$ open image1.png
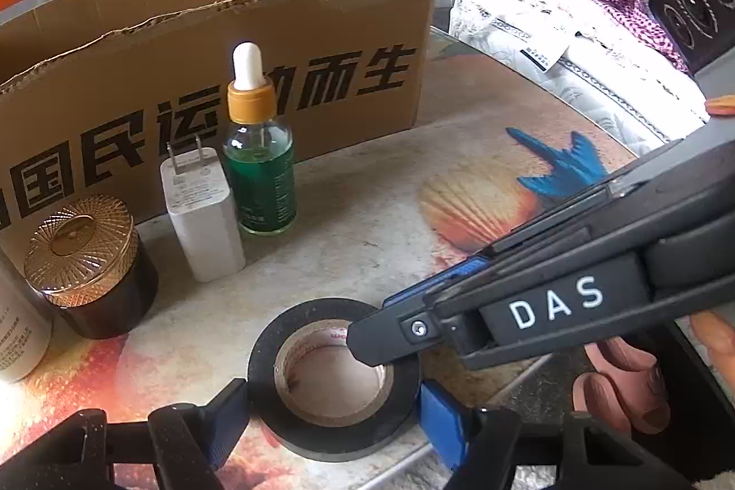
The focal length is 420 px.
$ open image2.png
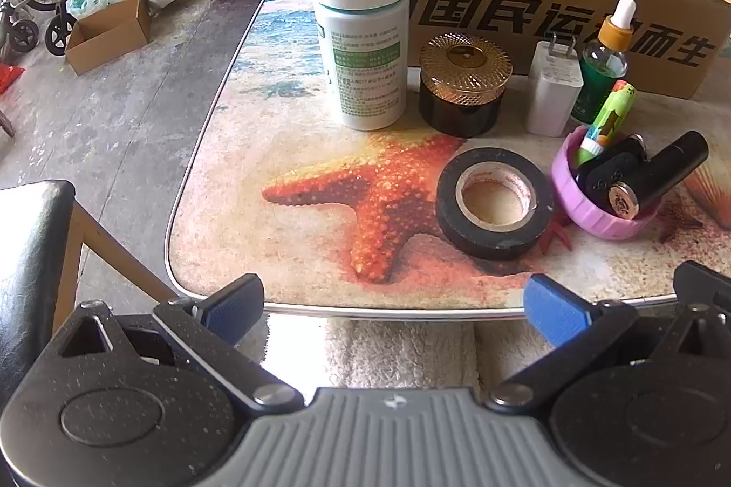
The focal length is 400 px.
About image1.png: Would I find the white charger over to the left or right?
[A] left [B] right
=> [A]
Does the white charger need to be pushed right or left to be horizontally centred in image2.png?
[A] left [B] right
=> [A]
